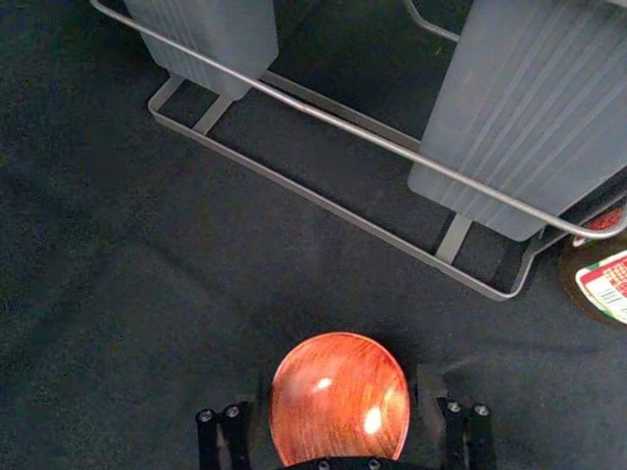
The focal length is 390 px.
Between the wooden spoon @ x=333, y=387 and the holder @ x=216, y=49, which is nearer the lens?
The holder
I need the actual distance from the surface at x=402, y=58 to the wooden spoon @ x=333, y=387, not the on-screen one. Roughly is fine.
0.22 m
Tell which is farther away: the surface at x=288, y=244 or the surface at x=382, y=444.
The surface at x=288, y=244
